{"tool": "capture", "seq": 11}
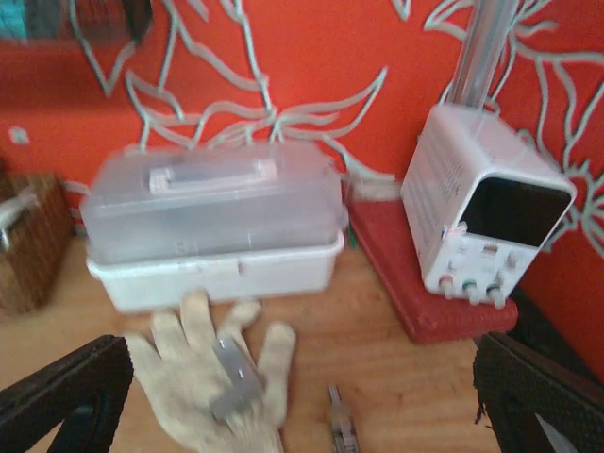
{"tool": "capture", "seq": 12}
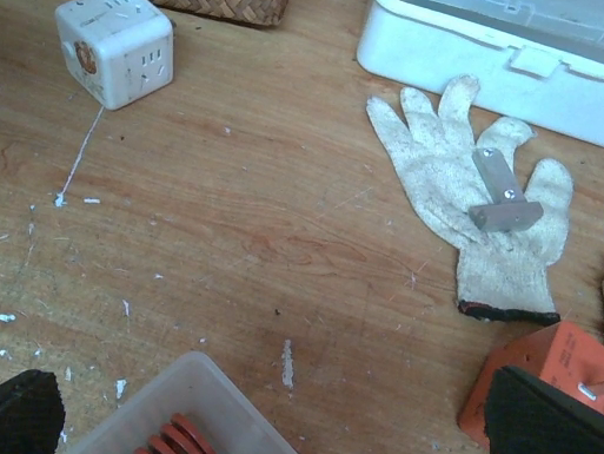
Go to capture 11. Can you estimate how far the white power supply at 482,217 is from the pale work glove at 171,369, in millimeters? 321
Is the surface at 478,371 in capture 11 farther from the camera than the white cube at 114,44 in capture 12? no
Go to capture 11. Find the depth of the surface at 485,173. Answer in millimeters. 309
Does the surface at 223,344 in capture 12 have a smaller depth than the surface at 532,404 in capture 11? no
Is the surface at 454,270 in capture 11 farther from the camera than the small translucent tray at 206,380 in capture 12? yes
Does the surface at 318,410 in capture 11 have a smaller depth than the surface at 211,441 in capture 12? no
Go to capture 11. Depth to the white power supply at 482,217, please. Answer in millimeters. 329
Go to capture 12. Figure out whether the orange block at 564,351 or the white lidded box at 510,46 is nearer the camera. orange block
